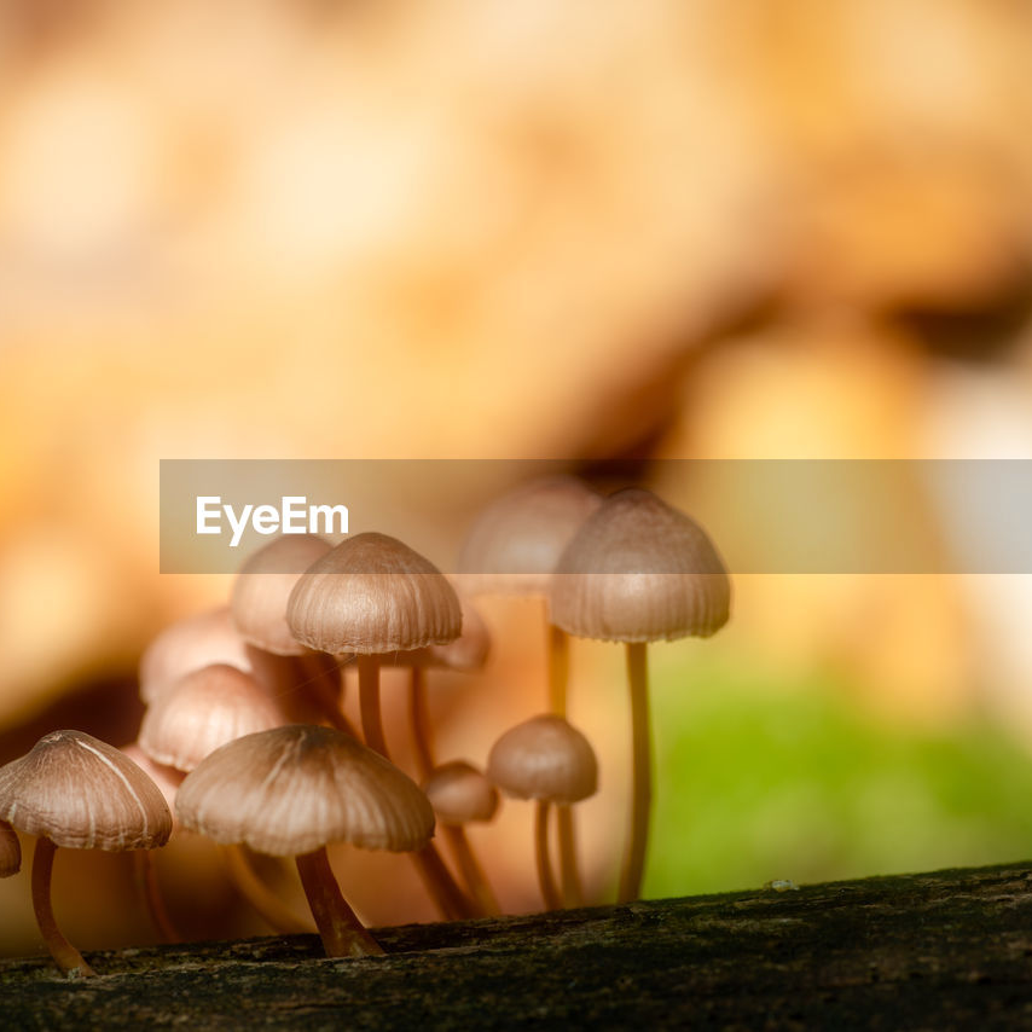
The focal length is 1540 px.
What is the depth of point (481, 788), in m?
0.162
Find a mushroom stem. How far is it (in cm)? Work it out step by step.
Pixel: (639, 776)
Opposite edges: (630, 899), (643, 642)
Span in pixels = √((643 − 630)² + (899 − 642)²) = 257 px
True span ≈ 2.7 cm
Depth = focal length × true span / span in pixels = 1540 × 2.7 / 257 = 16.2 cm
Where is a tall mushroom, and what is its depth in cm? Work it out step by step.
Pixel: (528, 573)
Opposite edges: (522, 486), (572, 904)
Span in pixels = √((572 − 522)² + (904 − 486)²) = 421 px
True span ≈ 4.4 cm
Depth = focal length × true span / span in pixels = 1540 × 4.4 / 421 = 16.1 cm
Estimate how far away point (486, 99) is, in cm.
19.7
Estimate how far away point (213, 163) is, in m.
0.194
